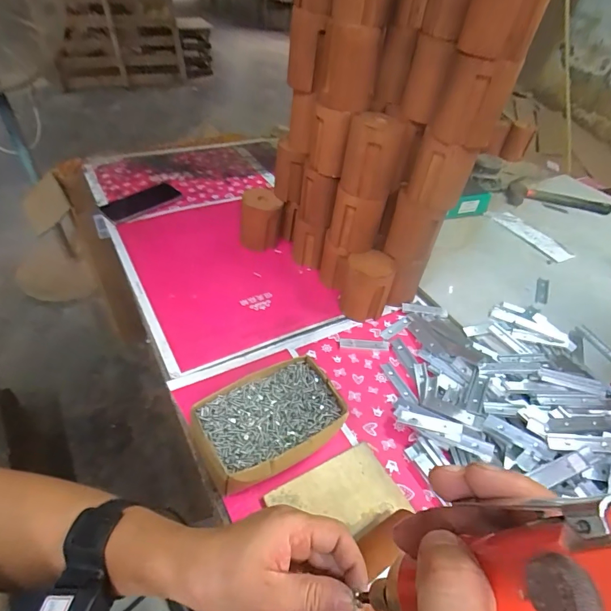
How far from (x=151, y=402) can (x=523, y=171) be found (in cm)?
130.1

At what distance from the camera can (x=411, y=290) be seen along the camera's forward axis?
0.674 metres

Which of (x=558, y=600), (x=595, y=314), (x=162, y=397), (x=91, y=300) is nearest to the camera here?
(x=558, y=600)

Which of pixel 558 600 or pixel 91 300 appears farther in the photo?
pixel 91 300

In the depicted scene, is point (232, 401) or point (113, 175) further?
point (113, 175)

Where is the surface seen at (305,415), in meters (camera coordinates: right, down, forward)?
(0.000, 0.137, 0.485)

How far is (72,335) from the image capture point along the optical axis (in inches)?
54.35

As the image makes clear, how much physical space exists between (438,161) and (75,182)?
86.1cm

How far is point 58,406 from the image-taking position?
118.1cm

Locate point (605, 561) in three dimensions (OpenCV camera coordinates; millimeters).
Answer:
(83, 71, 108)

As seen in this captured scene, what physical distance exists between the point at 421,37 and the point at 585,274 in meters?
0.566

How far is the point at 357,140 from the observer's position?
53.5 cm

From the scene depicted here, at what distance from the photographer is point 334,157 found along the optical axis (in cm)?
58.8

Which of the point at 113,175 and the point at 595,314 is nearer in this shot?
the point at 595,314

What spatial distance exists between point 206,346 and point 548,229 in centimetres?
79.9

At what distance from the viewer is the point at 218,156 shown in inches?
39.35

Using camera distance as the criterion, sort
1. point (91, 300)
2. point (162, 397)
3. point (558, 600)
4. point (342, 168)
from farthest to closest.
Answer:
point (91, 300) > point (162, 397) > point (342, 168) > point (558, 600)

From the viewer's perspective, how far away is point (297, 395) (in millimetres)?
504

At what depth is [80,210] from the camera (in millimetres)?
1003

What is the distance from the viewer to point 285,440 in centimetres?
45.5

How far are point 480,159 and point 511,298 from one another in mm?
471

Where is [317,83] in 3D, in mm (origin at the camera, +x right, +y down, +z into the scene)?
(20, -363, 633)

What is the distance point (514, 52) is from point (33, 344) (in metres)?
1.523
